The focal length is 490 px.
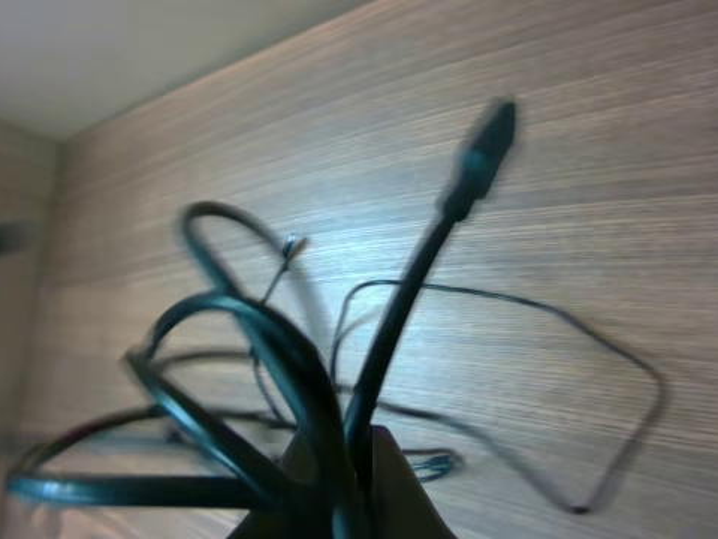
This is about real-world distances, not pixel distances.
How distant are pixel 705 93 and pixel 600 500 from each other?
0.856ft

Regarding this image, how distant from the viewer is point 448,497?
36.0cm

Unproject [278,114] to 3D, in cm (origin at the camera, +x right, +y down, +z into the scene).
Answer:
(-8.9, -17.2, 53.7)

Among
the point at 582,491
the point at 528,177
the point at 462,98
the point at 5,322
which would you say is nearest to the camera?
the point at 582,491

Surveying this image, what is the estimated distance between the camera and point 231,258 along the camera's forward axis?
55.0 cm

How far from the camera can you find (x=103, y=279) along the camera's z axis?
0.722 m

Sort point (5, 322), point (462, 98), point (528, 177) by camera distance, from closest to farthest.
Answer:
1. point (528, 177)
2. point (462, 98)
3. point (5, 322)

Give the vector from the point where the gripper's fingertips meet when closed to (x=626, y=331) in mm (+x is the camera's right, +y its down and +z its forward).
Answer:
(171, 5, 213)

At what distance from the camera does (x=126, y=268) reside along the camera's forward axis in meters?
0.687

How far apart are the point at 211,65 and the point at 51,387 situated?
571 mm

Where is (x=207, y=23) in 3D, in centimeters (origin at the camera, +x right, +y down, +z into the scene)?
(-17.3, -28.0, 54.4)

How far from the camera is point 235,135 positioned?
579 millimetres

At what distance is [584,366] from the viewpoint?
1.049ft

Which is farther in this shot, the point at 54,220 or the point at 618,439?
the point at 54,220

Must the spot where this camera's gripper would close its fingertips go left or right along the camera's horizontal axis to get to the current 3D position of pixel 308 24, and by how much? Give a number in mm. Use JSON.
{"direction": "left", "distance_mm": 54}

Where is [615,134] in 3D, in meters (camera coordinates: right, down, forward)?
(0.174, -0.092, 0.329)

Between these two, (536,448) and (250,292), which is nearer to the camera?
(536,448)

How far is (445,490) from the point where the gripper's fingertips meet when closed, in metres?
0.304

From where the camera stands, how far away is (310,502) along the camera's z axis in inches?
2.66

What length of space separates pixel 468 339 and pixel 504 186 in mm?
119

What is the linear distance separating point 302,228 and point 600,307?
28.2 cm

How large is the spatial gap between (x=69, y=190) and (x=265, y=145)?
0.508 metres

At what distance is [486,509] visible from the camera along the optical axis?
0.342 metres

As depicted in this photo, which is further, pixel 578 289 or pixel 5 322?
pixel 5 322

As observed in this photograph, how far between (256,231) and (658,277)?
37.9 centimetres

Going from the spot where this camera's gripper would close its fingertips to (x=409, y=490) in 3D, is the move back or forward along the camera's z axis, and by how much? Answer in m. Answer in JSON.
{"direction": "back", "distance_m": 0.027}

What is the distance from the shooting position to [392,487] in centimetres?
7.0
